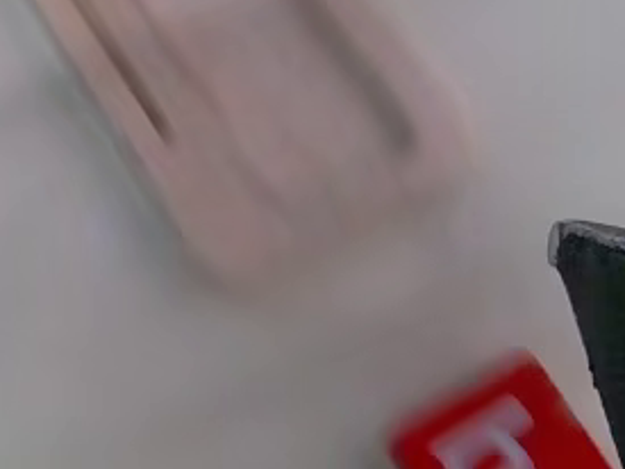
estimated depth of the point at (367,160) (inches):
6.9
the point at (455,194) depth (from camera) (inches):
6.9
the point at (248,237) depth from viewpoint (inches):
6.6
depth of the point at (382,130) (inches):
7.0
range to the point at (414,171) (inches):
6.9
